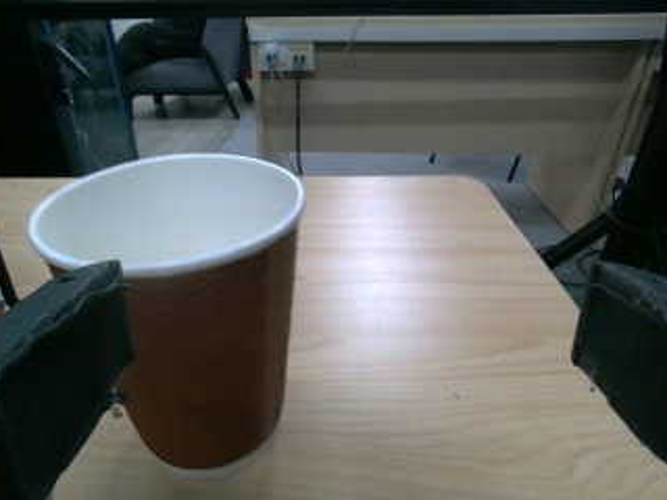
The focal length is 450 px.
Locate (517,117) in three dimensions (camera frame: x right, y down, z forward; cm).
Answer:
(59.6, -42.9, 149.0)

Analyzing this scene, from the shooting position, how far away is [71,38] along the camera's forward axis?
4.877 feet

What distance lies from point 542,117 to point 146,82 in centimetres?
254.0

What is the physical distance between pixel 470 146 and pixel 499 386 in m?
1.427

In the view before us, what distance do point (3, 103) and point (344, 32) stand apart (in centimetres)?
101.2

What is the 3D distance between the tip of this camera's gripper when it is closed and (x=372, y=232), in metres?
0.252

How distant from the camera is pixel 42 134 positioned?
1336mm

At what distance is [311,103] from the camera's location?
146.2 centimetres

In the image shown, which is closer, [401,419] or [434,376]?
[401,419]

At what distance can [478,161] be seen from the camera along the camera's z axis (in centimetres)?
243.0

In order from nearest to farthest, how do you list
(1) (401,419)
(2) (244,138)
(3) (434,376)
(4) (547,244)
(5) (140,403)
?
(5) (140,403), (1) (401,419), (3) (434,376), (4) (547,244), (2) (244,138)

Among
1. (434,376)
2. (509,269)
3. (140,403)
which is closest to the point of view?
(140,403)

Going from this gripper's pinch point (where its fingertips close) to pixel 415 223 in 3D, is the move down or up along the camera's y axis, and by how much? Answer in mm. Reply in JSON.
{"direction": "up", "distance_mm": 28}

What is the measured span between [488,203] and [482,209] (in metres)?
0.016

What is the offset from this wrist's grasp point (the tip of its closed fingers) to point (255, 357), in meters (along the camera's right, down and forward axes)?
(-0.031, 0.030, 0.041)

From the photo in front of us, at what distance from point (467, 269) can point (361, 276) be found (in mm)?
74

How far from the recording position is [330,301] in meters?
0.284

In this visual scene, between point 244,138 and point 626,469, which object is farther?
point 244,138

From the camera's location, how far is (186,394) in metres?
0.148

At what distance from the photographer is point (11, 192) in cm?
43.1

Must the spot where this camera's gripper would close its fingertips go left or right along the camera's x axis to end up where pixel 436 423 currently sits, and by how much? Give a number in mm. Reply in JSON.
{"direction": "right", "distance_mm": 42}

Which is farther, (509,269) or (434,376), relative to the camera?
(509,269)

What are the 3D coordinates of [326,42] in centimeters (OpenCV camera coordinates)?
(-2.3, -63.0, 137.2)

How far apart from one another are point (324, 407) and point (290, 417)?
0.054 ft

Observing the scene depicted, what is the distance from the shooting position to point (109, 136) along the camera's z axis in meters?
1.797

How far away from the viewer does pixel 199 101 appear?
371.8 centimetres

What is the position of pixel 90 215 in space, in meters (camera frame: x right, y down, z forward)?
(-0.091, -0.013, 0.165)
